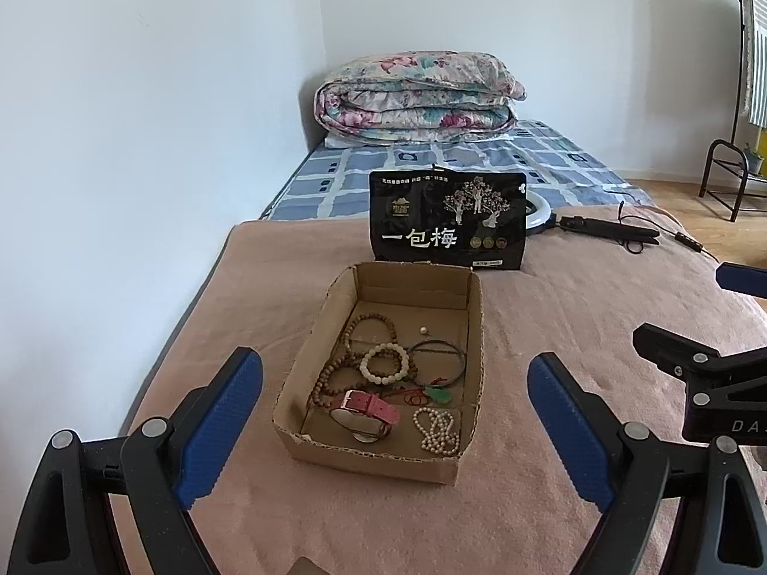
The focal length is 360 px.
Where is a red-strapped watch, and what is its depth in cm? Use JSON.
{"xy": [361, 413], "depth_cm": 28.6}
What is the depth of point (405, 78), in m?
1.102
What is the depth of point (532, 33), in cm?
141.2
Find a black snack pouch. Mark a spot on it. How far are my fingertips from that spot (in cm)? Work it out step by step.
Where the fingertips would meet: at (390, 349), depth ≈ 13.1 cm
Black snack pouch: at (440, 216), depth ≈ 53.6 cm
Forward = object depth − fingertip depth = 53.6 − 13.1 = 40.5 cm
Right of the fingertips ≈ 7.3 cm
Down from the fingertips ≈ -9.1 cm
Total distance = √(forward² + right² + down²) = √(40.5² + 7.3² + (-9.1)²) = 42.1 cm
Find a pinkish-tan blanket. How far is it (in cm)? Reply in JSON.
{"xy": [476, 557], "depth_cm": 21.3}
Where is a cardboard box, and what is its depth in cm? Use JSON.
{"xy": [440, 298], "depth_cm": 47.2}
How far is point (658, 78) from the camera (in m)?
1.435
